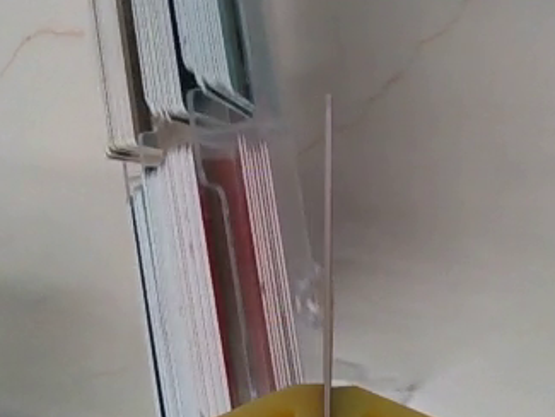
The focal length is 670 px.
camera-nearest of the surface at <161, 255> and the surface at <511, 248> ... the surface at <161, 255>
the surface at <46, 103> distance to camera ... 0.33 meters
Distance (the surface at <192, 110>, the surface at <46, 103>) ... 0.17 meters
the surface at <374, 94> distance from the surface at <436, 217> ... 0.05 meters
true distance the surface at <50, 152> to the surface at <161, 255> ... 0.16 meters
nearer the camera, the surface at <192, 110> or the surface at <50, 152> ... the surface at <192, 110>
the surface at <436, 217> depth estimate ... 0.26 meters
